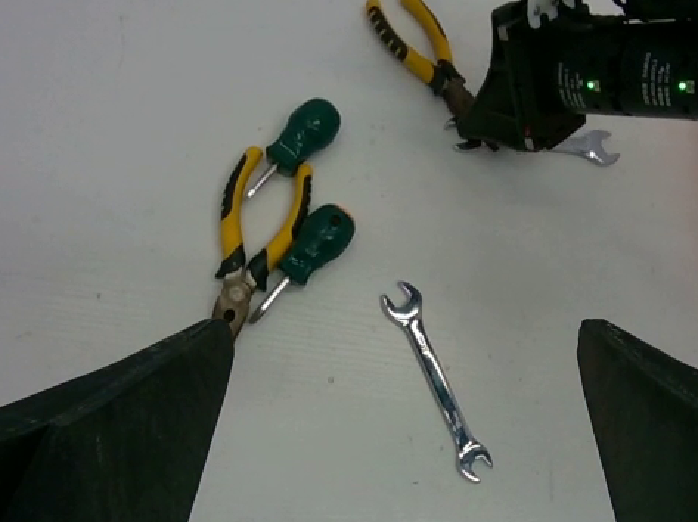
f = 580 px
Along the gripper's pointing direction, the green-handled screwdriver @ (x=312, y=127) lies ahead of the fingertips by 9.8 inches.
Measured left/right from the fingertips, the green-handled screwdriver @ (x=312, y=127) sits 2.9 inches left.
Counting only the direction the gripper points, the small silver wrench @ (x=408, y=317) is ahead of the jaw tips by 6.0 inches.
